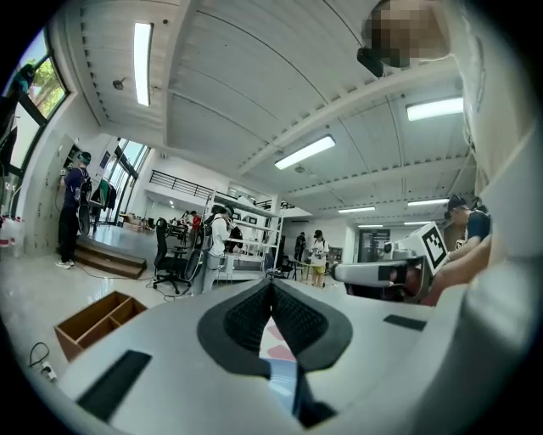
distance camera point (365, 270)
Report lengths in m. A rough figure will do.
0.13 m
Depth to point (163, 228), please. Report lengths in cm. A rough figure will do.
175 cm
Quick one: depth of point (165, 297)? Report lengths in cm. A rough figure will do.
134 cm
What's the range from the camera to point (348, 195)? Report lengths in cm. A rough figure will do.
367 cm
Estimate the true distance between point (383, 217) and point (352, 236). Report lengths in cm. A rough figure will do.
157 cm
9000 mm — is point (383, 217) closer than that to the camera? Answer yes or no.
Yes
